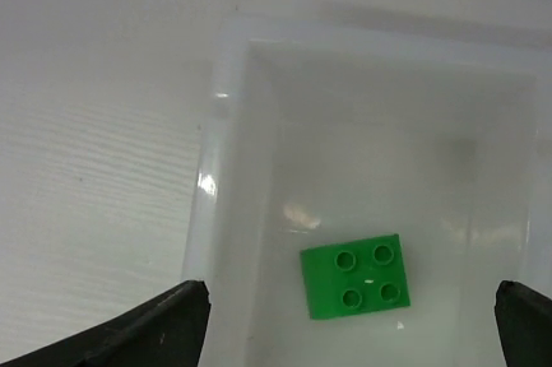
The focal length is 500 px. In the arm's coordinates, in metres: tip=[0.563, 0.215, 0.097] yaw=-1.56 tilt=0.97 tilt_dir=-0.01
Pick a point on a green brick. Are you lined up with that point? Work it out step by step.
Green brick: pixel (355, 278)
Going straight down, the gripper lands at: (347, 289)
Error right in the picture ≈ 0.003 m
Error up in the picture ≈ 0.004 m
Picture right, in the arm's axes = (cos(yaw), sin(yaw)) = (cos(-1.56), sin(-1.56)) = (0.011, -1.000)
Picture up, in the arm's axes = (-sin(yaw), cos(yaw)) = (1.000, 0.011)
Move = error right × picture right + error up × picture up = 0.003 × (0.011, -1.000) + 0.004 × (1.000, 0.011) = (0.004, -0.003) m
New position = tip + move = (0.563, 0.215) + (0.004, -0.003) = (0.567, 0.212) m
Distance to move = √(0.004² + (-0.003)²) = 0.005 m
Lined up (within 0.02 m)? 0.005 < 0.02, so yes
